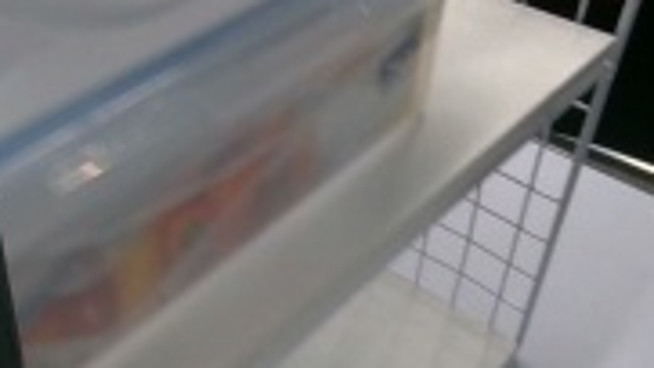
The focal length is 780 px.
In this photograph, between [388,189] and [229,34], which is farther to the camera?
[388,189]

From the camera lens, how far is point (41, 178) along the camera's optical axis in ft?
0.43

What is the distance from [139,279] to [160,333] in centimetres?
1.8

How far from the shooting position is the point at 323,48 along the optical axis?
0.19 m

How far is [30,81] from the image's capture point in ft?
0.48

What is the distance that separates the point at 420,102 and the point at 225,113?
101mm

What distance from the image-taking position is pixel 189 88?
157 millimetres

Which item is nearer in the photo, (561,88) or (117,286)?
(117,286)

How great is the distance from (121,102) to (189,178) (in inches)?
1.17

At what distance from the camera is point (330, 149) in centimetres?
21.7

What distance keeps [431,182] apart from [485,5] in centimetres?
12.4

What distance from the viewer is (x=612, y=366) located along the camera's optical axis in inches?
17.20

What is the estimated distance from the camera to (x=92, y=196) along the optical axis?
0.474 feet

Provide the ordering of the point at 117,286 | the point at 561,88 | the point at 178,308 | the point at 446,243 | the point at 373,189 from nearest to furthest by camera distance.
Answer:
the point at 117,286, the point at 178,308, the point at 373,189, the point at 561,88, the point at 446,243

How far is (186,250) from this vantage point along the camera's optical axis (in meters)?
0.18

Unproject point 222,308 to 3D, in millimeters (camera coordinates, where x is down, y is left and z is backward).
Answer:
(30, 26, -188)

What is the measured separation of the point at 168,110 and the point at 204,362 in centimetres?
5.9

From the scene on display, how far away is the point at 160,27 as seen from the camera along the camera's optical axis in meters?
0.17

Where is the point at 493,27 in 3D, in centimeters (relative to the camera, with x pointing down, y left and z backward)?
(-6.1, -6.5, -31.3)

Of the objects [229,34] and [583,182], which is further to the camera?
[583,182]

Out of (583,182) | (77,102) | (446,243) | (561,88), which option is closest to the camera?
(77,102)

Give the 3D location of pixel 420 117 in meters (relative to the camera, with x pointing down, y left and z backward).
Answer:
(-0.021, -0.030, -0.259)
